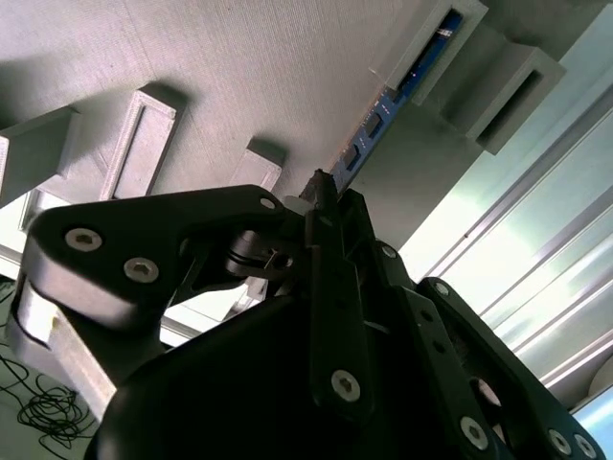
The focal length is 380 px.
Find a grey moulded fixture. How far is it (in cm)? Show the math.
Position in the image: (156, 109)
Edges: (119, 138), (164, 155)
Apparent size = sqrt((164 - 119)^2 + (155 - 138)^2) = 48 px
Actual size: about 1.9 cm
Depth = focal length * actual size / apparent size = 380 * 1.9 / 48 = 15.0 cm
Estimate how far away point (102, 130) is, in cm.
16.5
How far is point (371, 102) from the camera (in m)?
0.156
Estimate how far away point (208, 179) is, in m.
0.175
